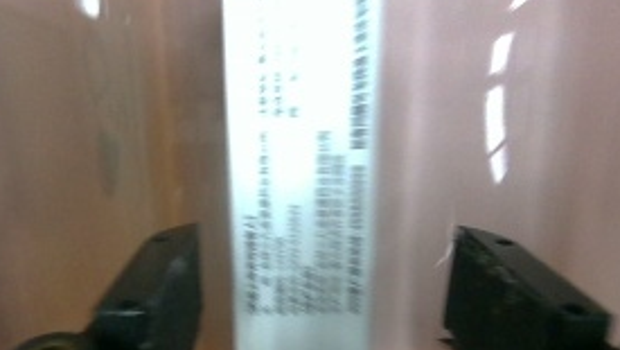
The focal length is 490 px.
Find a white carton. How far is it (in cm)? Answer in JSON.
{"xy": [303, 251], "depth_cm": 8.2}
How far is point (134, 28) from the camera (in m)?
0.173
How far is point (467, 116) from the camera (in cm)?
18.3
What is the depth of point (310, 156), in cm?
7.6
